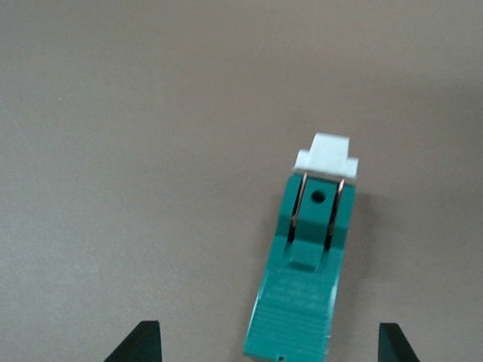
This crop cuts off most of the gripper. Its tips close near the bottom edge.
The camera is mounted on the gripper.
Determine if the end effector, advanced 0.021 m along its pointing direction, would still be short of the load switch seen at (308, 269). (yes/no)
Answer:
yes
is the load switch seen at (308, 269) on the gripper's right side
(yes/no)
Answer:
yes
